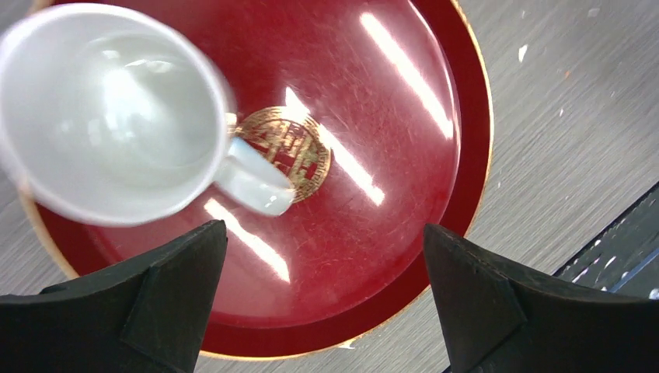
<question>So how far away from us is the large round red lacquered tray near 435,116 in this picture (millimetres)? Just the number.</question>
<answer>254</answer>
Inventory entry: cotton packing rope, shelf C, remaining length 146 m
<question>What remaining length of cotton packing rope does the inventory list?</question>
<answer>The inventory lists 146 m of cotton packing rope remaining.</answer>
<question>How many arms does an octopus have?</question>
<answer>An octopus has eight arms.</answer>
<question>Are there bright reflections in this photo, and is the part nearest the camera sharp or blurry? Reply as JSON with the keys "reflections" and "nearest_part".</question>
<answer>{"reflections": true, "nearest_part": "blurry"}</answer>
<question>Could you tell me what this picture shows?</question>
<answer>A white cup is seen close up over a shiny red round tray with a gold emblem at its centre, with two black gripper fingers at the bottom of the view.</answer>
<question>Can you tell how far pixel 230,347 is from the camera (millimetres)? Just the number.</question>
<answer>250</answer>
